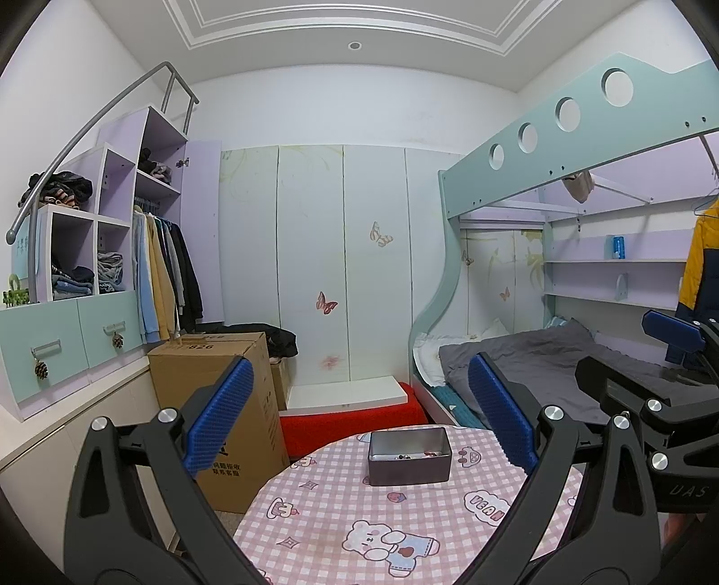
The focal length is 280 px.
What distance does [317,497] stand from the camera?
0.35m

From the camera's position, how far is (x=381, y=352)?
1633 millimetres

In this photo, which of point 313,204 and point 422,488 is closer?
point 422,488

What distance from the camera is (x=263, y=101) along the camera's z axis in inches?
58.81

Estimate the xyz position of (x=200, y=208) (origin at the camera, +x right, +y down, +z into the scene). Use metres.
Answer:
(-0.931, -0.397, 1.377)

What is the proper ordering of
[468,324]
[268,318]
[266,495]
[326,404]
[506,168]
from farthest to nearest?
[468,324] → [268,318] → [326,404] → [506,168] → [266,495]

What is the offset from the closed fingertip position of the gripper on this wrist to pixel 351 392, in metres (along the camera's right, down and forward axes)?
(-0.059, 0.596, 1.304)

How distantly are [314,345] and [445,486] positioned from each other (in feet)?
4.21

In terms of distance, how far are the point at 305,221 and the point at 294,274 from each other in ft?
1.01

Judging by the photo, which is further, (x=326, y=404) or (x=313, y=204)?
(x=313, y=204)

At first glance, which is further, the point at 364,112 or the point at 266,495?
the point at 364,112

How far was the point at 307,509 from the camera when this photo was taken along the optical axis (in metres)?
0.32

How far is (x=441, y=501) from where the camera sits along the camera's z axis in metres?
0.33

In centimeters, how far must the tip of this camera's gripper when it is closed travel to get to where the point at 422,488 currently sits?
41.4

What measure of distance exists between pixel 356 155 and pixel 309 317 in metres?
1.00

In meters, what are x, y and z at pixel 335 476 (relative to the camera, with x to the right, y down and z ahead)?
(-0.049, 0.366, 0.414)

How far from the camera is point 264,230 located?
4.960ft

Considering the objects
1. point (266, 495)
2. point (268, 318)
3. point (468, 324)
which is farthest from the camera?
point (468, 324)

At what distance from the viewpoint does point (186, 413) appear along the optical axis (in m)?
0.07

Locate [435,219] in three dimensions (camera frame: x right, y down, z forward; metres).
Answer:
(0.454, -0.356, 1.654)

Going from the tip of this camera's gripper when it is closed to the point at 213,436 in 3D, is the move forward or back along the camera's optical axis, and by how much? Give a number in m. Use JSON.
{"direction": "back", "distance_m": 0.058}

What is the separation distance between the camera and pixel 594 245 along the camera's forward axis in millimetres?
1302

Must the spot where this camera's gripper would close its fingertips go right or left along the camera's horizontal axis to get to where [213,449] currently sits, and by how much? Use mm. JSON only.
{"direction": "left", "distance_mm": 50}

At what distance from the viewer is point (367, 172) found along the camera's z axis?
5.226 ft

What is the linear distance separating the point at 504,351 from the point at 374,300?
809mm

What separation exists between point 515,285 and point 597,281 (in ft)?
2.01

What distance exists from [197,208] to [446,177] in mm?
1484
